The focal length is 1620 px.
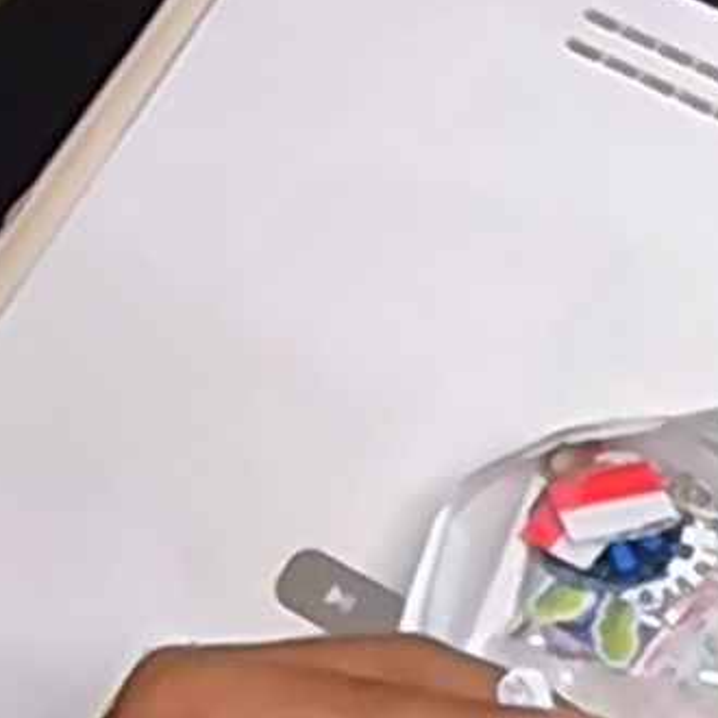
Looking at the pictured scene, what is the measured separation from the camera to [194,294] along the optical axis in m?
0.65

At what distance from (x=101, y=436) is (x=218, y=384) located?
0.05 meters

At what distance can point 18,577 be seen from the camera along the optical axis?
2.082 ft

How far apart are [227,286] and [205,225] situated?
1.04 inches

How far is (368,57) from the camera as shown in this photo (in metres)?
0.67

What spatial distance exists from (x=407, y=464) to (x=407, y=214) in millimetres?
102

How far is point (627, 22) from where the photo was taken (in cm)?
66.3

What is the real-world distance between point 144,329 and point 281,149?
0.298 ft

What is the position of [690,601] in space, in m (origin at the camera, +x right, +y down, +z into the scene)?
(0.116, 0.085, 0.557)

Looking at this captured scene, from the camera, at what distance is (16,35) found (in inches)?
34.34

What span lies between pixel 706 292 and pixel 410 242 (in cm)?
11.9

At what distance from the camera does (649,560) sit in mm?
560

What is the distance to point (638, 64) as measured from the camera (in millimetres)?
653

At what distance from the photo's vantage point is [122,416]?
0.65m

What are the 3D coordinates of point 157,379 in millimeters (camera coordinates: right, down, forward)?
(-78, 8, 648)

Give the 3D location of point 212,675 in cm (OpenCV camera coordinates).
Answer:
(-3.1, 6.7, 34.8)

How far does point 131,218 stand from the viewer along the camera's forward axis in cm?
65.9

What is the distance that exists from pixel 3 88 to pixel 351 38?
26.6 cm
